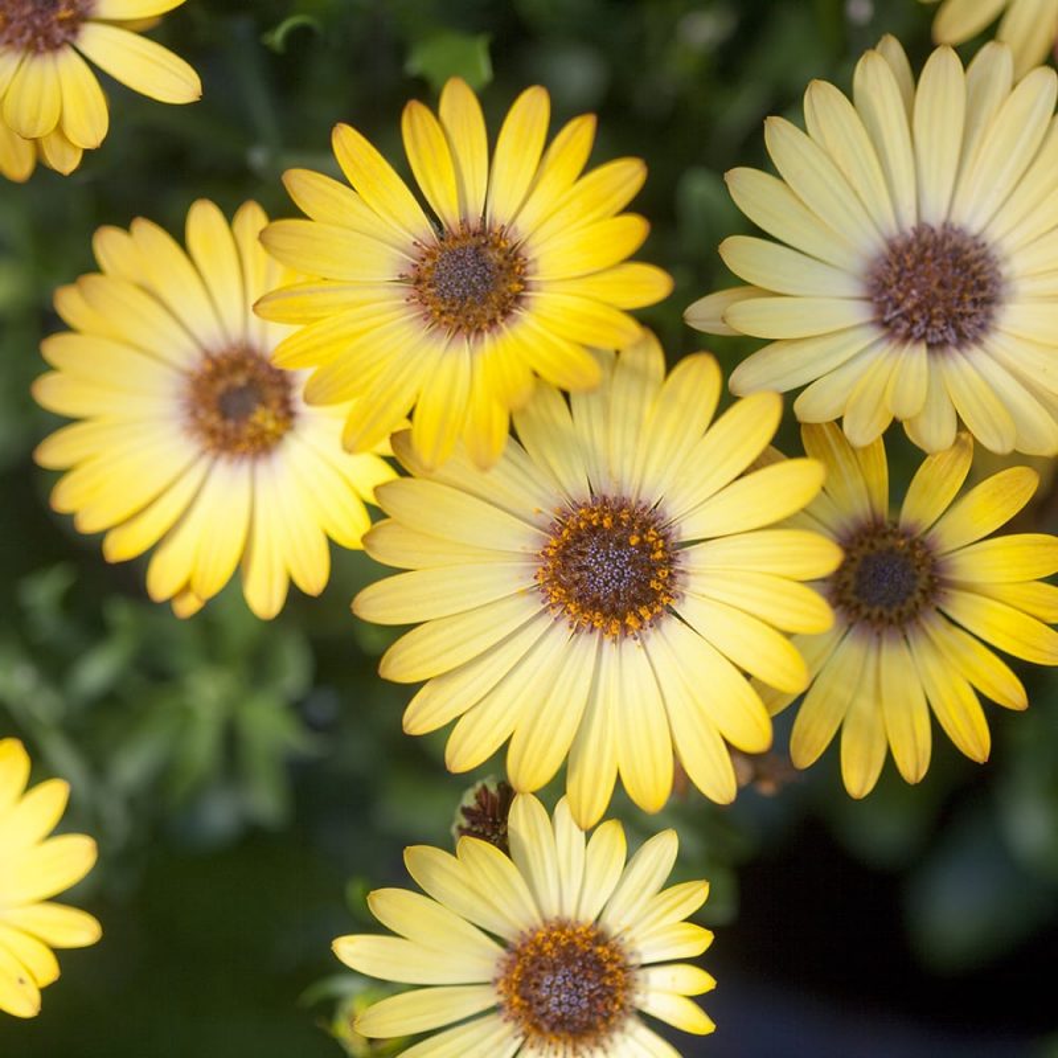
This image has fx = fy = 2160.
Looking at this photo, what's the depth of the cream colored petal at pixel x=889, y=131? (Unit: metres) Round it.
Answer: The camera is 0.24 m from the cream colored petal at pixel x=889, y=131.
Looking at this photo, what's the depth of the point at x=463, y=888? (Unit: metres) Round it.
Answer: The camera is 0.24 m from the point at x=463, y=888.
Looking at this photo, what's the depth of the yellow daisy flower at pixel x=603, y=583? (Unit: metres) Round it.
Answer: The camera is 0.24 m from the yellow daisy flower at pixel x=603, y=583.
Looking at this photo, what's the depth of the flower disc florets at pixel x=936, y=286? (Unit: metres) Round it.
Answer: The camera is 0.25 m from the flower disc florets at pixel x=936, y=286.
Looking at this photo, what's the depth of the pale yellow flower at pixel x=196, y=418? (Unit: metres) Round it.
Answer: The camera is 0.27 m from the pale yellow flower at pixel x=196, y=418.
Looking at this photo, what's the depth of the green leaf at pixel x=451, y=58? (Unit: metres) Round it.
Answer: The camera is 0.26 m from the green leaf at pixel x=451, y=58.
